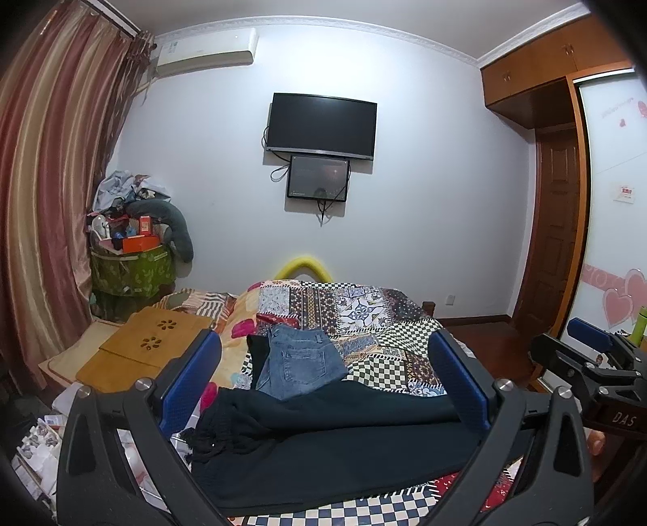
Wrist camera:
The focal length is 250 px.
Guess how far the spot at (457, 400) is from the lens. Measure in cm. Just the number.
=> 7.8
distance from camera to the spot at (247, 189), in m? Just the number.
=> 1.597
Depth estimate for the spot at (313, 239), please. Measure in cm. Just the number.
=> 171.7
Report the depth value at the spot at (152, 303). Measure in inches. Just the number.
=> 50.9
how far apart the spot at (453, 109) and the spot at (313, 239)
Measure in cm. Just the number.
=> 156.0
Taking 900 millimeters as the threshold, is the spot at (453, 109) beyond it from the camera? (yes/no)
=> yes
